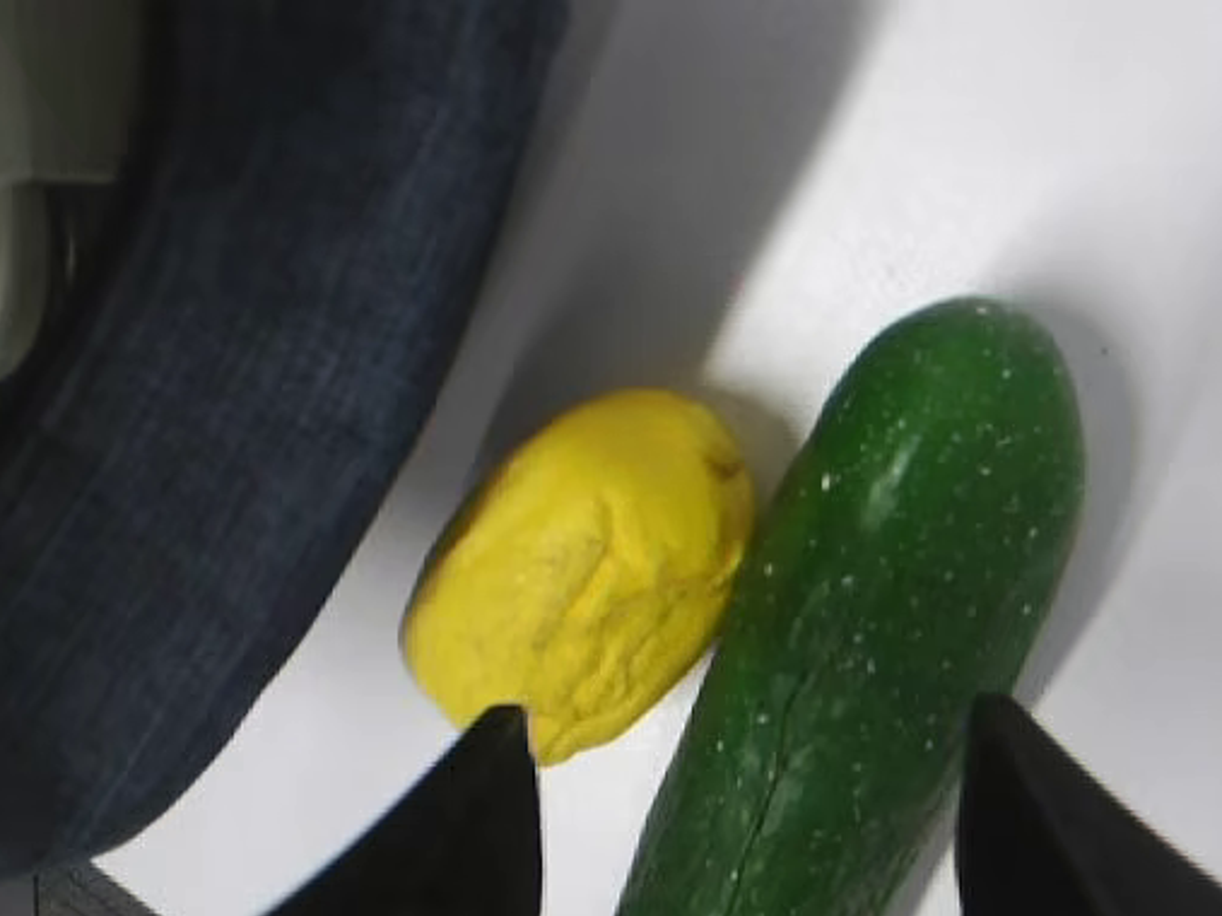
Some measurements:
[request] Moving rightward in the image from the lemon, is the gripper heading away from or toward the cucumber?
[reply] Toward.
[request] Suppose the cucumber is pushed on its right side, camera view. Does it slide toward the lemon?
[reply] Yes.
